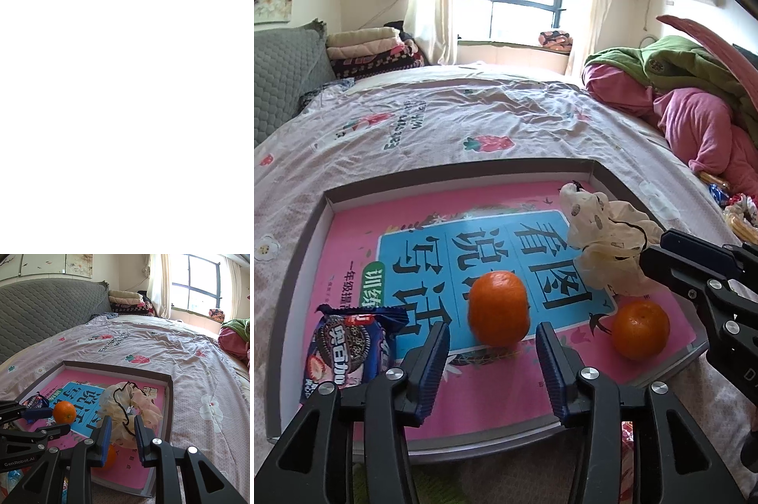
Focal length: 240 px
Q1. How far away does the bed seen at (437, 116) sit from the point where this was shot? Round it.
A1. The camera is 38 centimetres from the bed seen at (437, 116).

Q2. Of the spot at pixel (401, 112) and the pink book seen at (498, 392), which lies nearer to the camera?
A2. Going with the pink book seen at (498, 392).

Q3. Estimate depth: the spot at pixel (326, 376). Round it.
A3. I'd estimate 8 centimetres.

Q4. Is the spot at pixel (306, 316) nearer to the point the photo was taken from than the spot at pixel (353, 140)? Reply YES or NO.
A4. YES.

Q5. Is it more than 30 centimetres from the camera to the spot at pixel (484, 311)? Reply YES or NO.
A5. NO.

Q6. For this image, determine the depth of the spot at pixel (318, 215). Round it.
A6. It's 17 centimetres away.

